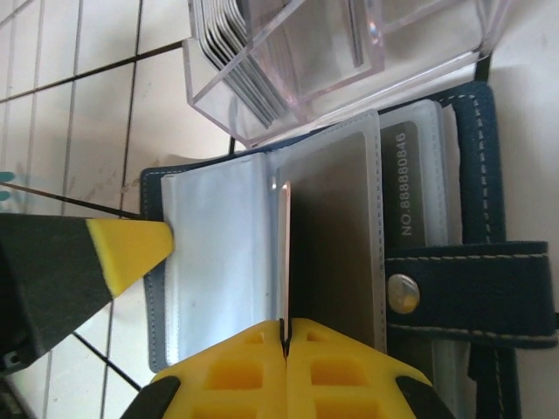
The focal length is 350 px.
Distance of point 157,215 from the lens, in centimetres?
about 17.3 cm

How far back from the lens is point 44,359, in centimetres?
about 30.0 cm

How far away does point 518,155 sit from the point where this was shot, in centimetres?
about 9.1 cm

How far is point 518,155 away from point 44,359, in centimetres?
about 37.1 cm

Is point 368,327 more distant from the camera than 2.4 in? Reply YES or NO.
YES

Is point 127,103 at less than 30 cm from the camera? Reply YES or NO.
YES

